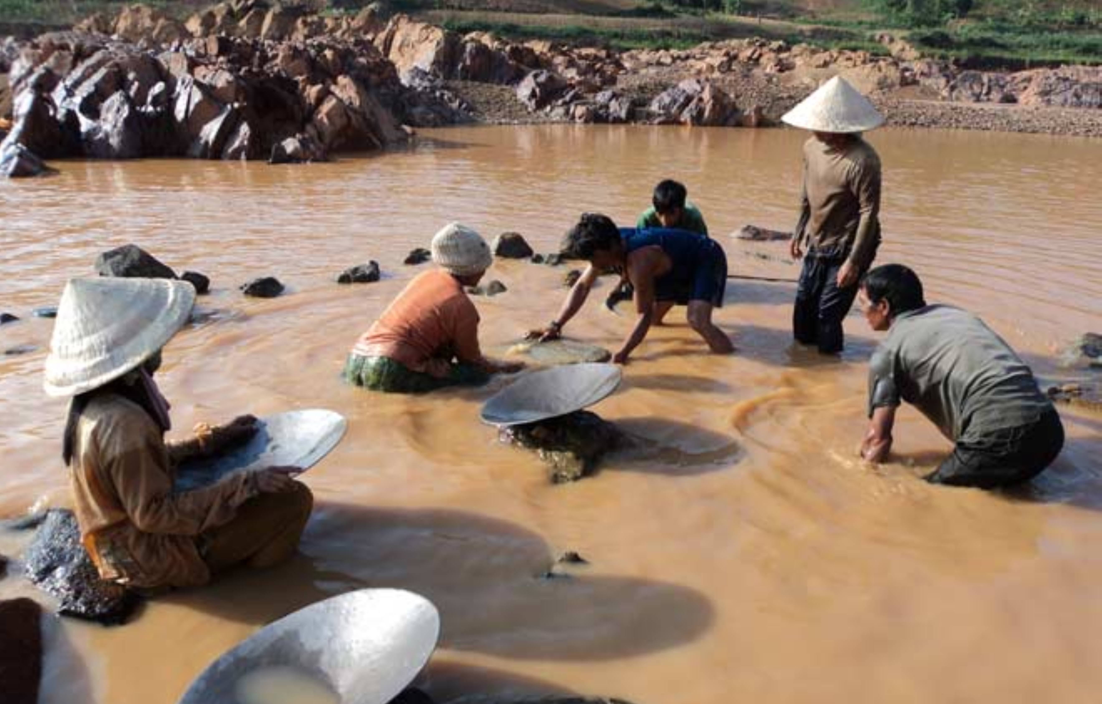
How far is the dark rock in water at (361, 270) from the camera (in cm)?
758.2
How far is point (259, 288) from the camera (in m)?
7.12
